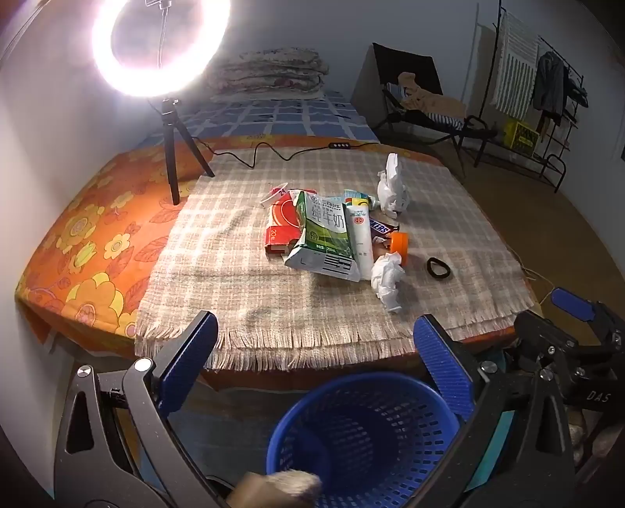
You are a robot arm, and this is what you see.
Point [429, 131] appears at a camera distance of 180.4 cm.
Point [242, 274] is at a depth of 30.8 cm.
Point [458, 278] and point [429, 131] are 200.8 cm apart.
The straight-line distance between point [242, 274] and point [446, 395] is 28.0 cm.
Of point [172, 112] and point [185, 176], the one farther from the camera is point [185, 176].
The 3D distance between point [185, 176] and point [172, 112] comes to 18.3 cm.
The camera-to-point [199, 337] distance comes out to 8.9 cm.
